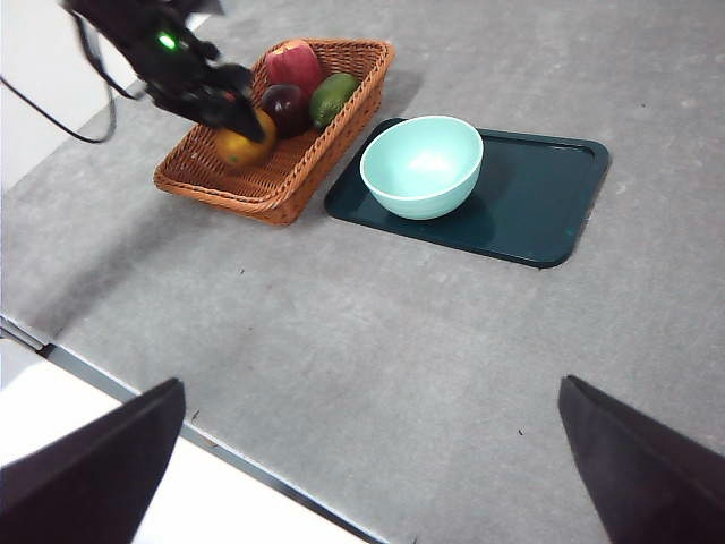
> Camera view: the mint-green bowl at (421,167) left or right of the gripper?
right
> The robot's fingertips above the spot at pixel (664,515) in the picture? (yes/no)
Yes
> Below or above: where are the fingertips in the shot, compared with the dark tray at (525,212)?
Below
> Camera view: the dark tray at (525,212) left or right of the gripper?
right
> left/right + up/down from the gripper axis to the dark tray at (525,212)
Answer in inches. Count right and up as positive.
5.8, -2.1
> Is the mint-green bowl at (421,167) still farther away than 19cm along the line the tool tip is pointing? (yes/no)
Yes
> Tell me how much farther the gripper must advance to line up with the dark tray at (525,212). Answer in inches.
14.6
